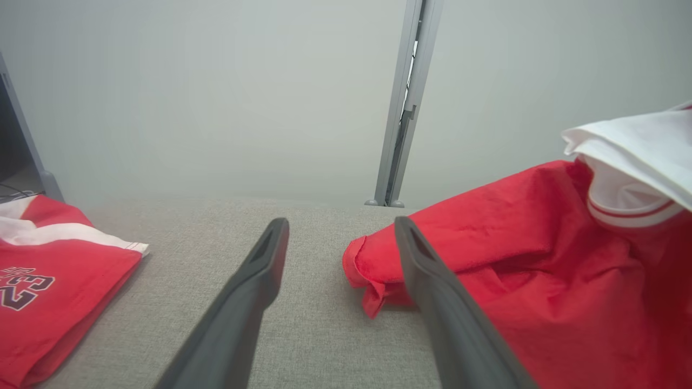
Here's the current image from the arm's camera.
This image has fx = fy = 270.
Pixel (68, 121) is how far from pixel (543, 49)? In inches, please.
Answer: 44.5 inches.
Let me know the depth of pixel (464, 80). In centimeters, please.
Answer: 60.5 centimeters.
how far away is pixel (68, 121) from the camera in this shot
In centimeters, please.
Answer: 61.4 centimeters.
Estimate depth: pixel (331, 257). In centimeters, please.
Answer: 30.1 centimeters.
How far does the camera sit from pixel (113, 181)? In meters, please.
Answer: 0.697 meters.
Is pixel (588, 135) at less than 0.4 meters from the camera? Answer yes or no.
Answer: Yes.
